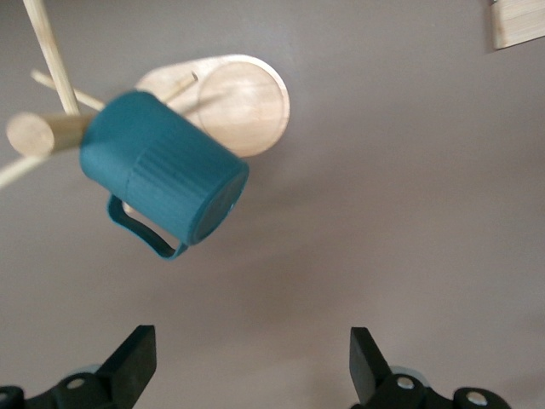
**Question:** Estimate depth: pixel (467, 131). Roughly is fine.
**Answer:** 51 centimetres

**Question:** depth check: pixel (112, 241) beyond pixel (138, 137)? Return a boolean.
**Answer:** true

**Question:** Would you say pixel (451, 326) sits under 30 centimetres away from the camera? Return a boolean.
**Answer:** false

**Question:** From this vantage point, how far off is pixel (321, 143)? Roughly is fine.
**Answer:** 49 centimetres

